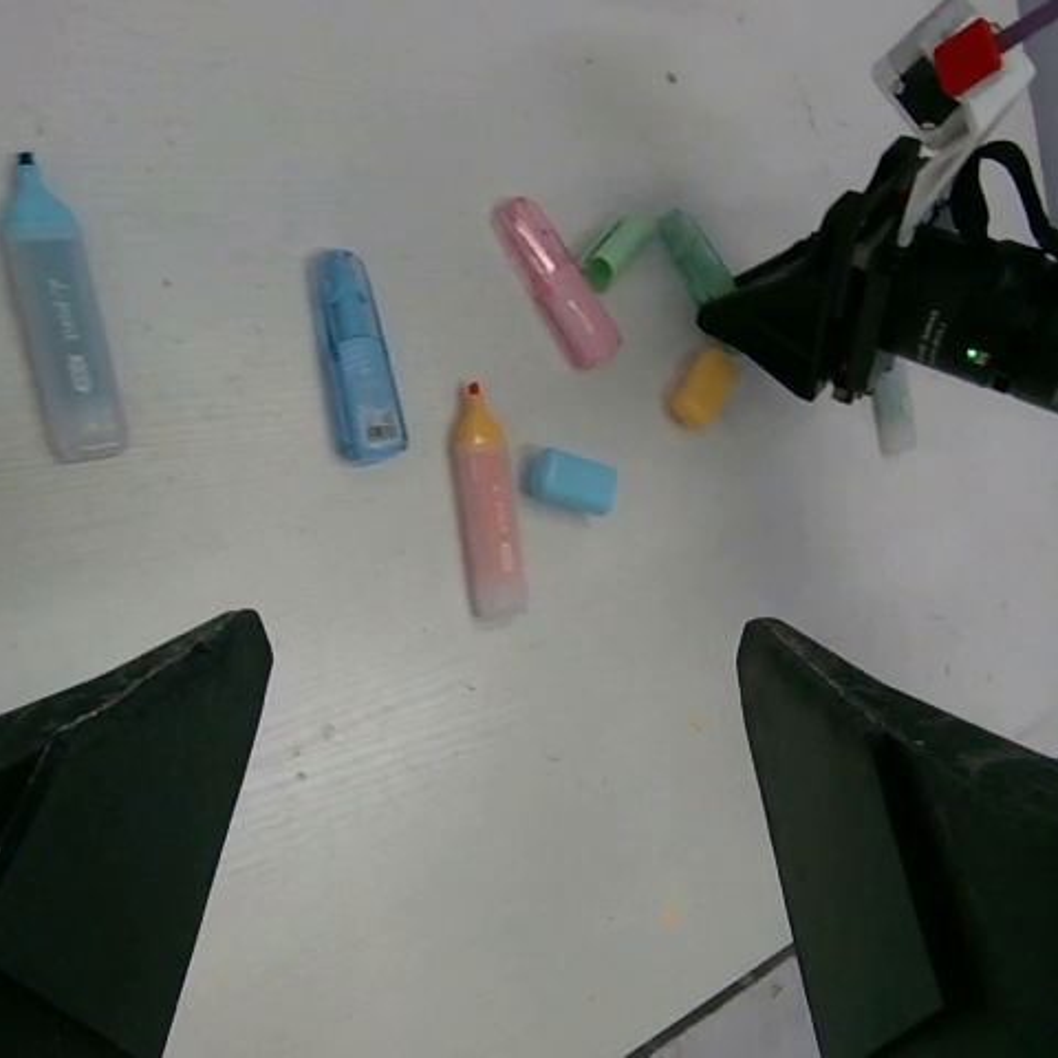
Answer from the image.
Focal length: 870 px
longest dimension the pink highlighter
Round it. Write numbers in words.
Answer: Nine centimetres
